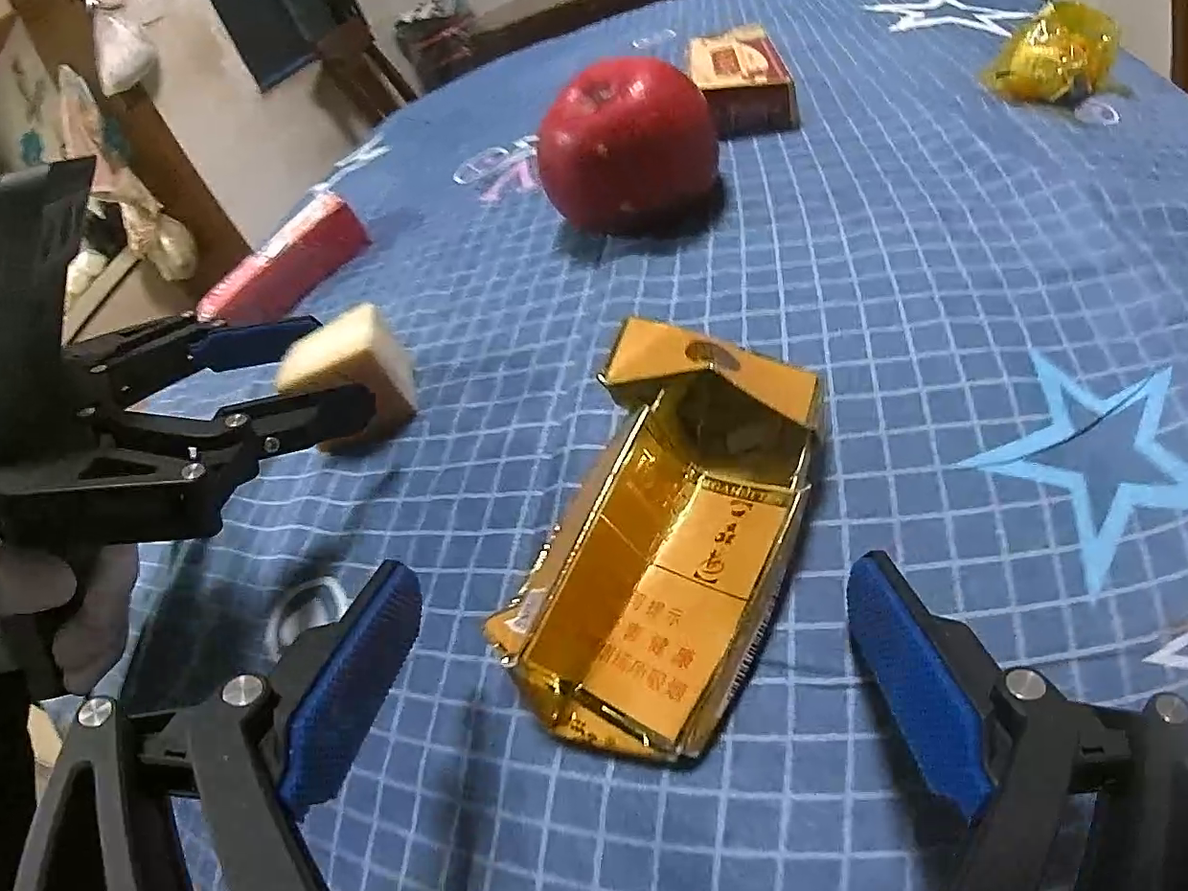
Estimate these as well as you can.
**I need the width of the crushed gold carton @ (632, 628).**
about 4.9 cm

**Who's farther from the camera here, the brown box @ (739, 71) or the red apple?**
the brown box

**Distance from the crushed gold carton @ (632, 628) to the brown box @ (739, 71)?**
about 28.2 cm

